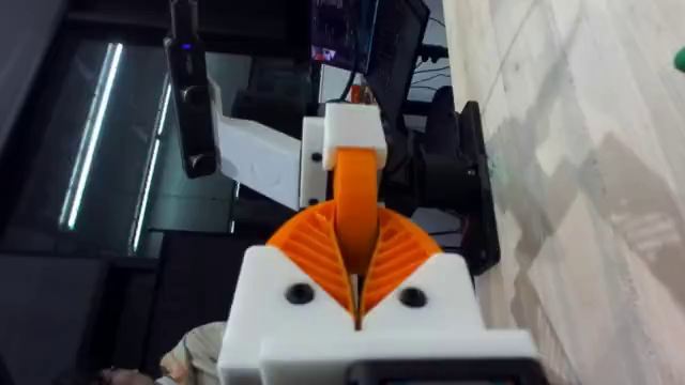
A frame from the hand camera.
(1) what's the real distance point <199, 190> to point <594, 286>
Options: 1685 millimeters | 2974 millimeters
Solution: 2974 millimeters
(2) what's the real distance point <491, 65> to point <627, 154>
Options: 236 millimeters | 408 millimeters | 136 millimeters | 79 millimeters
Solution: 236 millimeters
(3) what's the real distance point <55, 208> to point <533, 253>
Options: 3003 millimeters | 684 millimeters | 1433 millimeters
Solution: 3003 millimeters
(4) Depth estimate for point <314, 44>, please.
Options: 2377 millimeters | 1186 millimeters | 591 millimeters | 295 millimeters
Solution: 1186 millimeters
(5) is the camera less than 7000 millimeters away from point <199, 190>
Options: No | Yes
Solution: Yes
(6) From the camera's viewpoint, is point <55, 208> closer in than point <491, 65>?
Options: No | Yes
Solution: No
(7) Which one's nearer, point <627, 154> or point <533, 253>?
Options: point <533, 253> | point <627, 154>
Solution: point <627, 154>
